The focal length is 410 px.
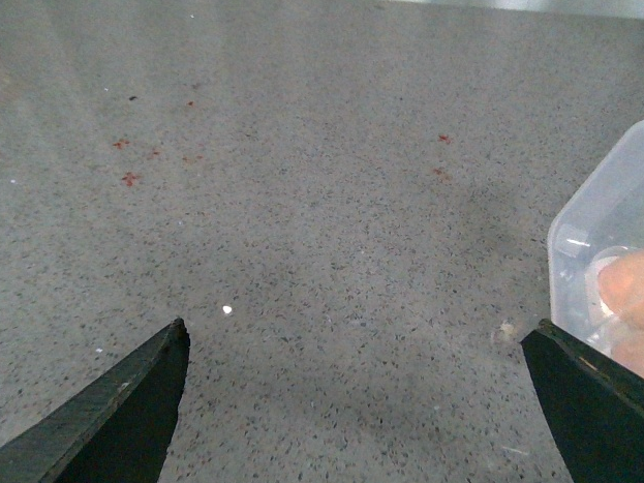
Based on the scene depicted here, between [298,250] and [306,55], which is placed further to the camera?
[306,55]

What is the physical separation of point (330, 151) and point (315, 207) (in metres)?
0.07

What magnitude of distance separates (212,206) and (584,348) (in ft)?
0.89

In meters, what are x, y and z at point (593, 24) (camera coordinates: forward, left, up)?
(0.503, -0.329, 0.263)

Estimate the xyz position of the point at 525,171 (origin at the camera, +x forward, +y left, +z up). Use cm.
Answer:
(33.3, -16.4, 5.7)

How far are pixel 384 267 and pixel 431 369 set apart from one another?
0.07 m

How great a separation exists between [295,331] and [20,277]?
0.637 ft

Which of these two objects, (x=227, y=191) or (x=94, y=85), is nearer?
(x=227, y=191)

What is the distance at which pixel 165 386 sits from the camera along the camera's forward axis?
86 millimetres

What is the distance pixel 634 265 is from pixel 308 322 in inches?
6.81

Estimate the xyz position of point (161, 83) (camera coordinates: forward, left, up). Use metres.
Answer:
(0.437, 0.170, 0.168)

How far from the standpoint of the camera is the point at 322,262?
0.28 meters

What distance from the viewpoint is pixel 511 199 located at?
313 mm

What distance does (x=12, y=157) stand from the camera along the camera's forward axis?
361mm

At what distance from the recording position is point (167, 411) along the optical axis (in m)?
0.09

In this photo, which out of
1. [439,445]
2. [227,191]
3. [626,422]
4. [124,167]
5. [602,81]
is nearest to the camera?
[626,422]

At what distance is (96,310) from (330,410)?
160 millimetres

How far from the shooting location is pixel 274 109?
39.9 centimetres

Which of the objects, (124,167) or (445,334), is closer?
(445,334)

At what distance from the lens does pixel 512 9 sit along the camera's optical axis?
0.53 metres

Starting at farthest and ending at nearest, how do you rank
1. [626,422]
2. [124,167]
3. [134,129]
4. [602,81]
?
[602,81], [134,129], [124,167], [626,422]

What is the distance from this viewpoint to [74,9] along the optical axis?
57.1 cm

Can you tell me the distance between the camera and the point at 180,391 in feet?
0.31
